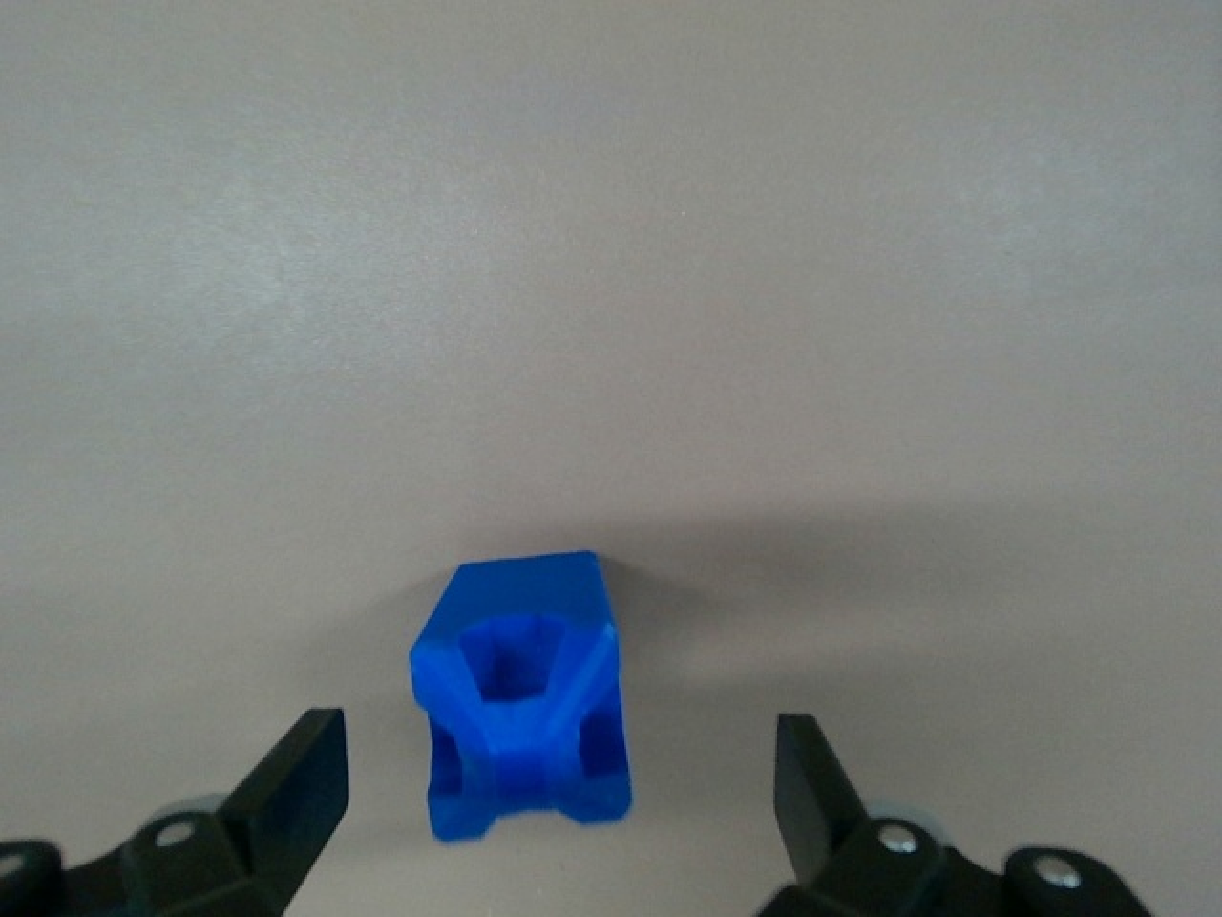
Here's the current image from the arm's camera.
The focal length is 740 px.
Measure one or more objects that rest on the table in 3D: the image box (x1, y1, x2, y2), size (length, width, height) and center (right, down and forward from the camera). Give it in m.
1. blue plastic block: [409, 552, 632, 841]; [0.046, 0.045, 0.089]; [-0.021, 0.055, 0.194] m

